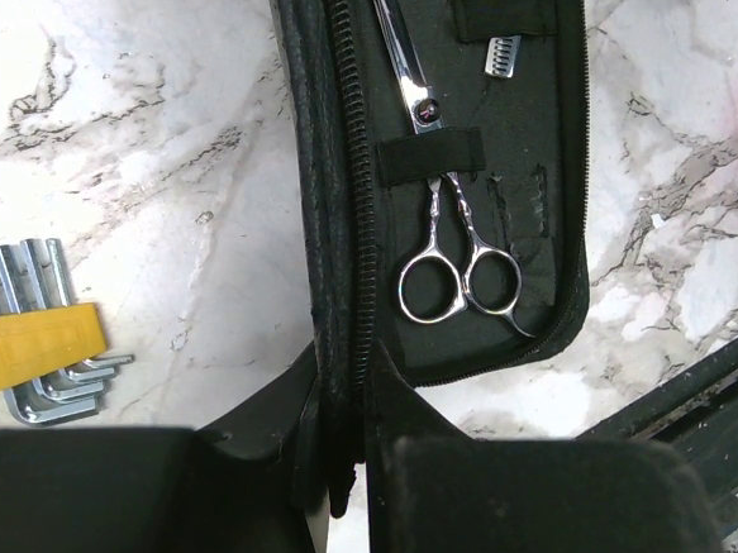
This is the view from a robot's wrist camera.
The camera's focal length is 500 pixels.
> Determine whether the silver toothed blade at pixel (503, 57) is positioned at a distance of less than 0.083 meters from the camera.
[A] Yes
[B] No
B
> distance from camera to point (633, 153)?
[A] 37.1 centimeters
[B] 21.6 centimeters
B
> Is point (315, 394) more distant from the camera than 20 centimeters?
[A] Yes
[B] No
B
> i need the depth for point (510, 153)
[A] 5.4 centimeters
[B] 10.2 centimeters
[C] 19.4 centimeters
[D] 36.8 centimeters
C
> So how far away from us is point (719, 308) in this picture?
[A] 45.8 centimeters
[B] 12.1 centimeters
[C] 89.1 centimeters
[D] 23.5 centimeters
D
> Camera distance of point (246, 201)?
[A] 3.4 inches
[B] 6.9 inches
B
